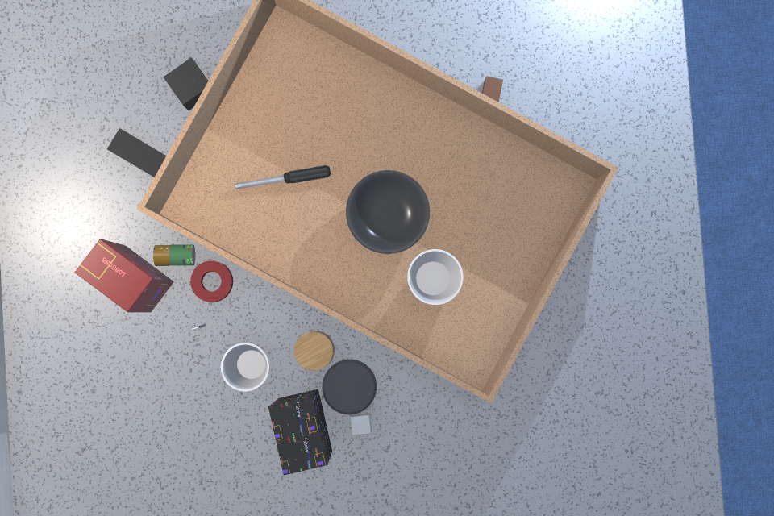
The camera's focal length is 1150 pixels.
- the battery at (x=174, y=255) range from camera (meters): 1.79
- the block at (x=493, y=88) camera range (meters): 1.80
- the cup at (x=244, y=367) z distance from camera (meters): 1.81
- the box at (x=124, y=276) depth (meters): 1.65
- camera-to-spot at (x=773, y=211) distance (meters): 2.67
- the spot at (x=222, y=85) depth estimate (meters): 1.78
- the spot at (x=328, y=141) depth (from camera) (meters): 1.83
